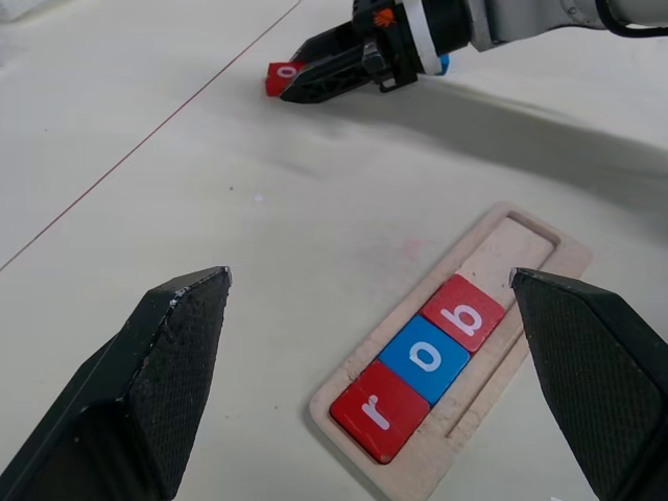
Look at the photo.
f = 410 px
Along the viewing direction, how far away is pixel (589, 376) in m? 0.072
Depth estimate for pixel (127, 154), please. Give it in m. 0.268
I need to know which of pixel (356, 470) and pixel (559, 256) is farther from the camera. pixel (559, 256)
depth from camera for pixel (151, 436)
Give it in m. 0.064
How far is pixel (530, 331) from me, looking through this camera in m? 0.094
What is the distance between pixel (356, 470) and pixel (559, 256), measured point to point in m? 0.154
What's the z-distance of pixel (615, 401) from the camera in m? 0.066
